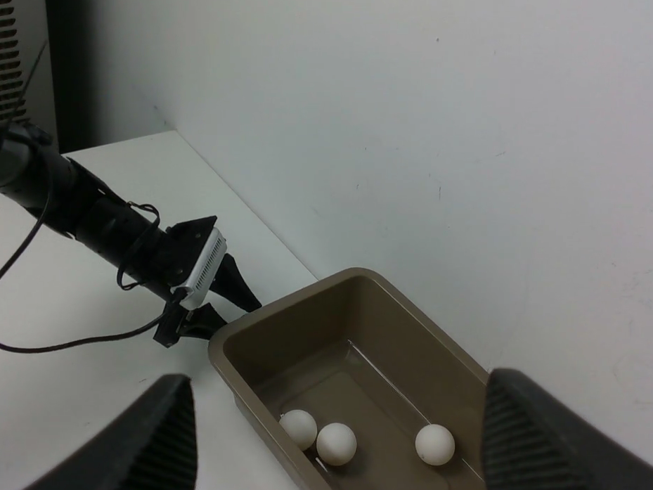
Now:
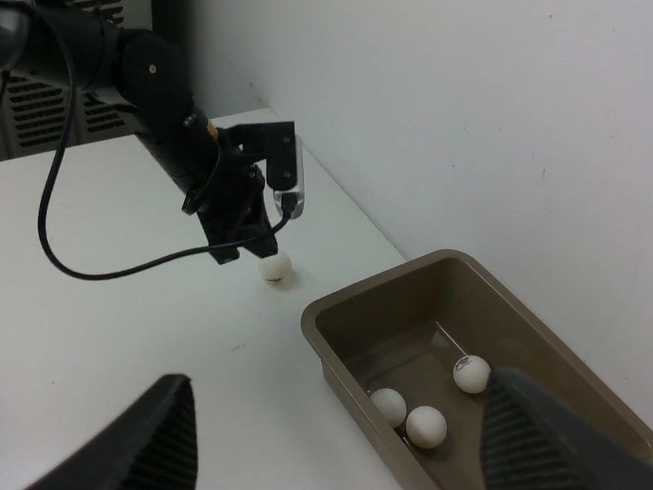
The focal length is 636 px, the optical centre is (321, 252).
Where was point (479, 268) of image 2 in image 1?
[386, 285]
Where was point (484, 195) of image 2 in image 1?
[386, 213]
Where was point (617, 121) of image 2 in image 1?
[501, 140]
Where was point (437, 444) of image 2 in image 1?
[348, 460]
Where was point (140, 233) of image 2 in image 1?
[38, 264]
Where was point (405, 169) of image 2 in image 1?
[311, 190]
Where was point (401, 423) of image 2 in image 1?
[312, 443]
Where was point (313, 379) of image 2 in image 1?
[225, 406]
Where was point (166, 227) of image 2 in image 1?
[66, 257]
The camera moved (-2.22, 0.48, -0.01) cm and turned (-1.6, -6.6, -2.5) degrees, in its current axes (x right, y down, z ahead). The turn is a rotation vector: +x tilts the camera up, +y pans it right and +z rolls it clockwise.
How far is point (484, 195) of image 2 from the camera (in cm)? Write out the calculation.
Match in image 1: (386, 213)
Lens distortion: small
With the camera's turn undone = (386, 213) rotated by (1.6, 6.6, 2.5) degrees = (464, 199)
Shift in x = 464 - 484 = -20 px
Pixels from centre = 464 - 321 = 143 px
Depth = (focal length * move right - pixels from centre * move ahead) / shift = (636 * (-2.22) - 143 * (-0.01)) / (-20) = (-1411.92 - (-1.43)) / (-20) = -1410.49 / (-20) = 70.5 cm
